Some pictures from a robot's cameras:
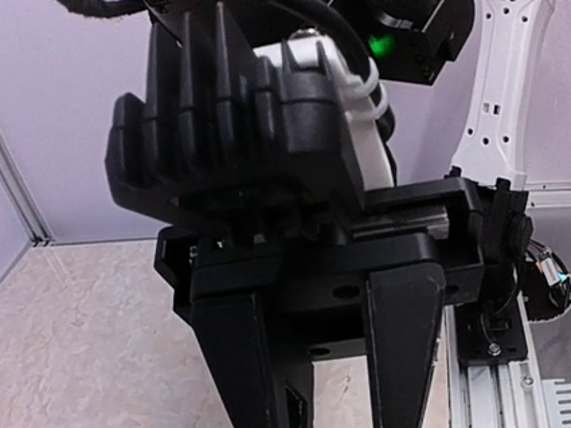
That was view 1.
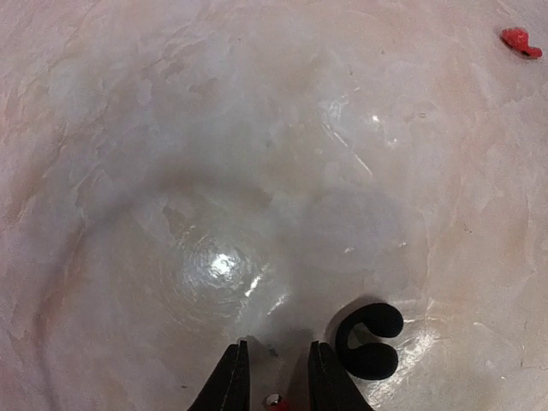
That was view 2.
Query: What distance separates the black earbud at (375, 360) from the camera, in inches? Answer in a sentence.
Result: The distance between the lens and the black earbud at (375, 360) is 3.6 in.
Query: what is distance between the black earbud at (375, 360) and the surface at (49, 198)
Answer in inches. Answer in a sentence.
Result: Going straight from the black earbud at (375, 360) to the surface at (49, 198) covers 5.8 in.
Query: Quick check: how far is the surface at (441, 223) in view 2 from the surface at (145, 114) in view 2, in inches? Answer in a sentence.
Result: Going straight from the surface at (441, 223) in view 2 to the surface at (145, 114) in view 2 covers 5.0 in.
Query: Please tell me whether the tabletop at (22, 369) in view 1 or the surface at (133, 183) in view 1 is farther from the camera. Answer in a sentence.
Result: Between the tabletop at (22, 369) in view 1 and the surface at (133, 183) in view 1, the one lying at greater depth is the tabletop at (22, 369) in view 1.
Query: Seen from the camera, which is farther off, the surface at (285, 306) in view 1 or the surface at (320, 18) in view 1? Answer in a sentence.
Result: As for the surface at (285, 306) in view 1 and the surface at (320, 18) in view 1, the farther away is the surface at (285, 306) in view 1.
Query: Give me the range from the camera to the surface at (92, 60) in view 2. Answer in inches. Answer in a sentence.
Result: The range from the camera to the surface at (92, 60) in view 2 is 4.8 in.
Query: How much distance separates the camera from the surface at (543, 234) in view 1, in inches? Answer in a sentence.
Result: The image puts the surface at (543, 234) in view 1 at a depth of 21.3 in.
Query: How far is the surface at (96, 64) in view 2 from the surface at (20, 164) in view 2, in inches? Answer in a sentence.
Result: The distance separating the surface at (96, 64) in view 2 and the surface at (20, 164) in view 2 is roughly 2.5 in.
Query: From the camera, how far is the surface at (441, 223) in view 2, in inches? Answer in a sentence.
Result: The surface at (441, 223) in view 2 appears at a camera distance of 4.1 in.
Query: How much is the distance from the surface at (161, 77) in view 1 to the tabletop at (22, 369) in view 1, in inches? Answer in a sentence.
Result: The vector from the surface at (161, 77) in view 1 to the tabletop at (22, 369) in view 1 has a length of 24.2 in.
